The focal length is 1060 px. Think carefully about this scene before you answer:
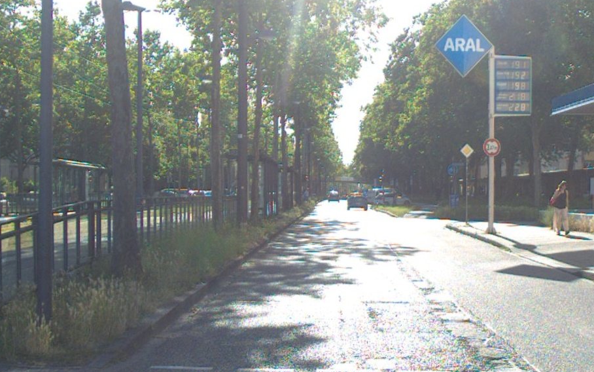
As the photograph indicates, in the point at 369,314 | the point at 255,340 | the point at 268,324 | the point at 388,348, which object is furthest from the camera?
the point at 369,314

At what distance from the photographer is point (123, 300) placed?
10.8 metres

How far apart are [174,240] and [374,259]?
6.35 metres

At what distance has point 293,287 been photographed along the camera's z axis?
16712mm

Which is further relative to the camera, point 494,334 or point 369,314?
point 369,314

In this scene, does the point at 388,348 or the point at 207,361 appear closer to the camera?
the point at 207,361

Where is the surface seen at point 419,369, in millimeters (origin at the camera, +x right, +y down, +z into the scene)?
(1057, 1516, 9118)

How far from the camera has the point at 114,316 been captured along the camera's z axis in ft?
34.3

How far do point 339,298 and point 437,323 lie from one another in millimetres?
2991

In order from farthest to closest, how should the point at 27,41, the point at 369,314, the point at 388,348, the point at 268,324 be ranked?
the point at 27,41 → the point at 369,314 → the point at 268,324 → the point at 388,348

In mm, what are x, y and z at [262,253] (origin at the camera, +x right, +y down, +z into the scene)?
(-820, 1527, 25279)

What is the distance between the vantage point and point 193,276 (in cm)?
1560

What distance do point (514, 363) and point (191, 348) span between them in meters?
3.11

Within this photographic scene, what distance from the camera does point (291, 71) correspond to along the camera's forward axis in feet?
195

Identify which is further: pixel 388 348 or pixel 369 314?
pixel 369 314

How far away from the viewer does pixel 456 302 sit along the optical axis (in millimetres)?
14856

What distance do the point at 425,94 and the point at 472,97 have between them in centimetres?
826

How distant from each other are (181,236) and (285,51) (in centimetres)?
3021

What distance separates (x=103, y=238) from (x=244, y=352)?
22.2 feet

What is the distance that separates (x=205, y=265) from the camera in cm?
1732

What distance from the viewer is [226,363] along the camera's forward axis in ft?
31.1

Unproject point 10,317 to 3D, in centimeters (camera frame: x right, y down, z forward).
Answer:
(-259, 114, 976)

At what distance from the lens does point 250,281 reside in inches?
699
